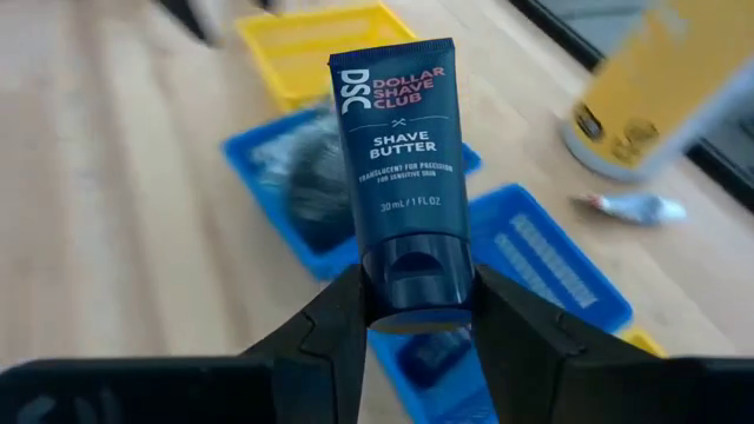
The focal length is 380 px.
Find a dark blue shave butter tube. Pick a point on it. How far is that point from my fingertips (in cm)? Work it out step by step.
Where the fingertips would meet: pixel (415, 280), depth ≈ 10.9 cm
Dark blue shave butter tube: pixel (394, 80), depth ≈ 9.7 cm
Ahead = object depth − fingertip depth = 9.7 − 10.9 = -1.2 cm
Right of the fingertips ≈ -0.7 cm
Down from the fingertips ≈ -5.3 cm
Distance = √(ahead² + right² + down²) = √((-1.2)² + (-0.7)² + (-5.3)²) = 5.5 cm
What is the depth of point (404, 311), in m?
0.088
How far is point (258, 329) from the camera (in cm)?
24.4
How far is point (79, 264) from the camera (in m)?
0.248
